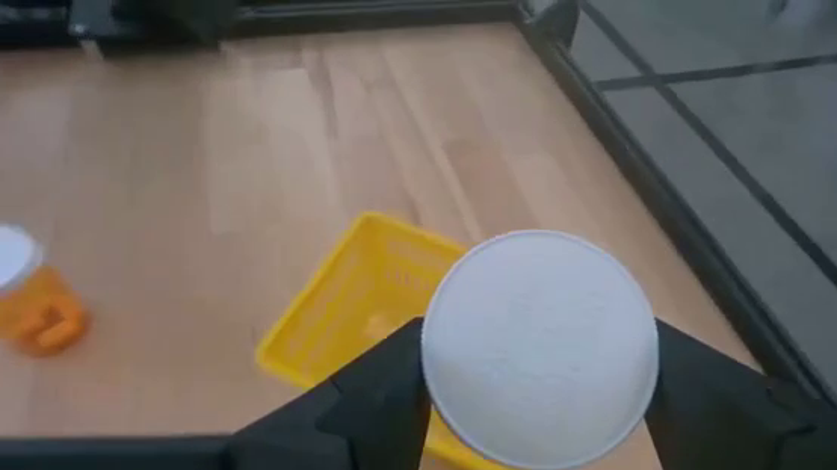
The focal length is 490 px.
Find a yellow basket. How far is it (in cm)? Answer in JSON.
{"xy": [367, 293], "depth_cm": 31.6}
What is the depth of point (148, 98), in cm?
41.4
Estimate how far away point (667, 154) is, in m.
2.039
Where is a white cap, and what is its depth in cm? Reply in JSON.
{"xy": [541, 331], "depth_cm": 8.9}
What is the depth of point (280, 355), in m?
0.247
